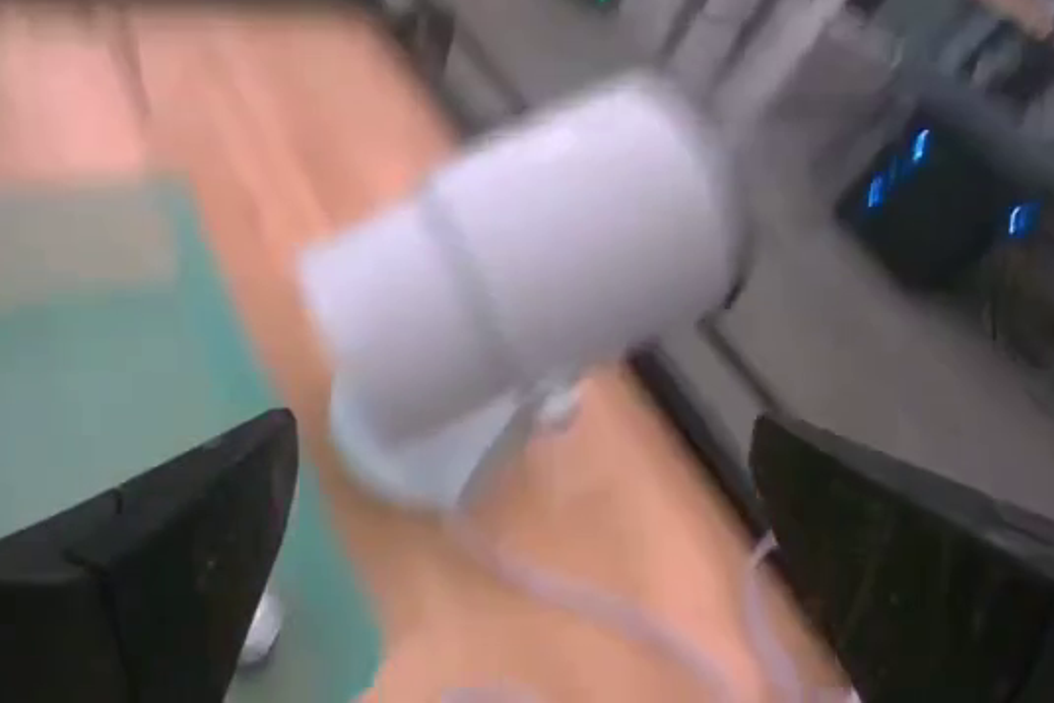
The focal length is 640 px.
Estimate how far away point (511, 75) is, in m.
2.431
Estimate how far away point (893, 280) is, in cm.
245.0
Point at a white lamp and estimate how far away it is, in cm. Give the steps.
Position in the image: (556, 251)
Opposite edges: (443, 168), (574, 374)
Size in pixels = sqrt((574 - 443)^2 + (374 - 168)^2) = 244 px
Real size ≈ 9.3 cm
Depth = focal length * real size / size in pixels = 640 * 9.3 / 244 = 24.4 cm
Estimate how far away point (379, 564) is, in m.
0.289
